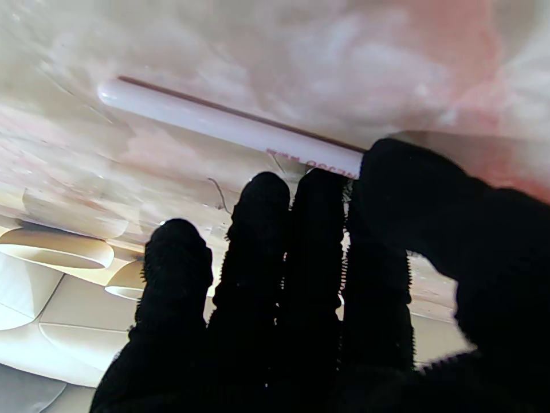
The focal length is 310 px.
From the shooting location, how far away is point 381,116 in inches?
2.93

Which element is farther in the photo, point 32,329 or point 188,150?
point 32,329

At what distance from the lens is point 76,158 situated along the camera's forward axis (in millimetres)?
170

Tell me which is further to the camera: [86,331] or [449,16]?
[86,331]

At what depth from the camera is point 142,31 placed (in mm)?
71

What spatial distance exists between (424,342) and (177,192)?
394 millimetres

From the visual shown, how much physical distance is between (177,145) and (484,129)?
0.10 meters

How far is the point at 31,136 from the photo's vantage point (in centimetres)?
15.6

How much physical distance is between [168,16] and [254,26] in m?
0.02

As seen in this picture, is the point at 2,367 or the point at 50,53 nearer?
the point at 50,53

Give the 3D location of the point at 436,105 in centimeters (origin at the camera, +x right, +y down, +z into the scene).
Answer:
(3.5, -2.2, 6.6)

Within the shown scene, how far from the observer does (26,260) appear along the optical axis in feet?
1.75

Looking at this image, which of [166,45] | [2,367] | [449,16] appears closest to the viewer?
[449,16]

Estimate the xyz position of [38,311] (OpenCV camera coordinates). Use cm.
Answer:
(-35.2, 15.6, 49.2)

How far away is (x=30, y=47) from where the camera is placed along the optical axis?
0.09m

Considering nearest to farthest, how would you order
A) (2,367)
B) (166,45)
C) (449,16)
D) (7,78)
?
(449,16) < (166,45) < (7,78) < (2,367)

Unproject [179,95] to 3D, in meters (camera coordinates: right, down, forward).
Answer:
(-0.027, -0.032, 0.091)

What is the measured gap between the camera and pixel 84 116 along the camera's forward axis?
121 millimetres

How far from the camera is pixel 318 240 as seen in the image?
0.10 metres

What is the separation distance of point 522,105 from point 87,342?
21.73 inches

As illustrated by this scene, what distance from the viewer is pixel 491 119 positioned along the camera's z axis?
0.214 ft
